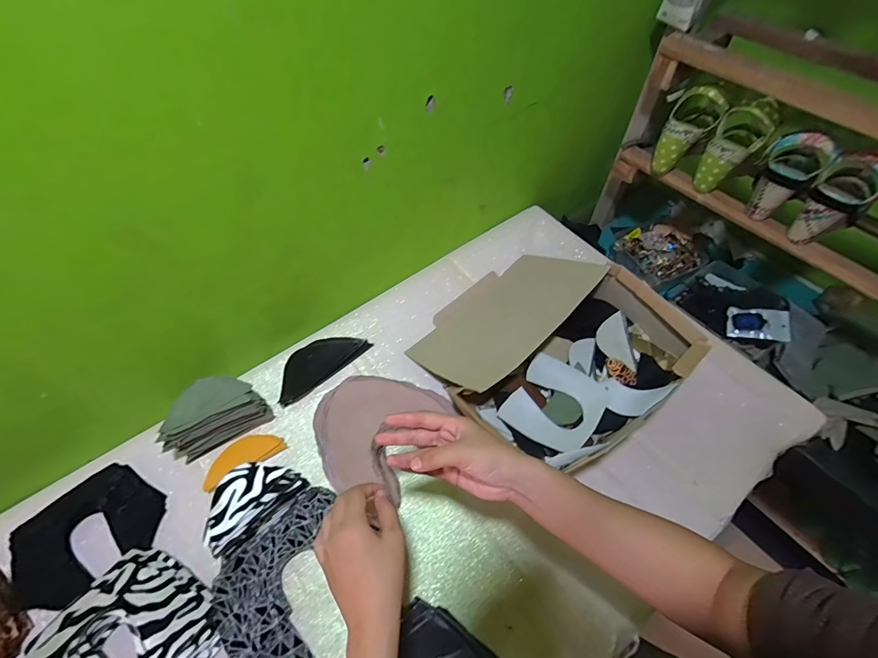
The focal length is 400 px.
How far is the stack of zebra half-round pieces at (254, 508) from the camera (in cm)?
50.4
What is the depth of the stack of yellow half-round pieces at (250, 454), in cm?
57.1
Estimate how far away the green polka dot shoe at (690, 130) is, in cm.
72.3
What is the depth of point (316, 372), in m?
0.641
